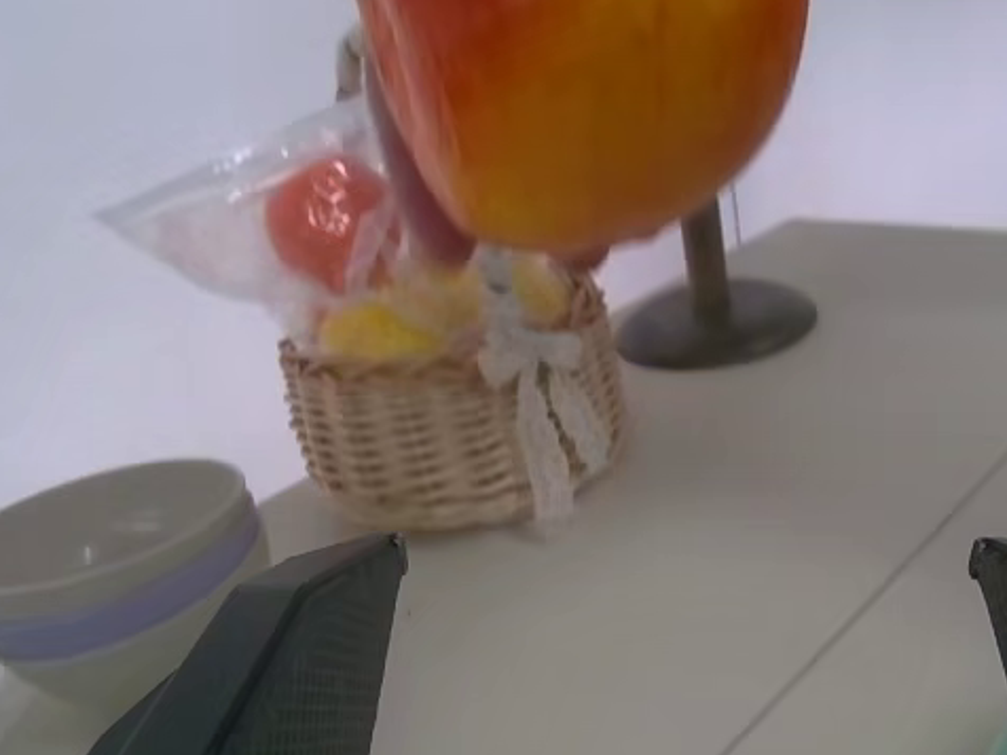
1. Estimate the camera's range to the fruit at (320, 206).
41.9 centimetres
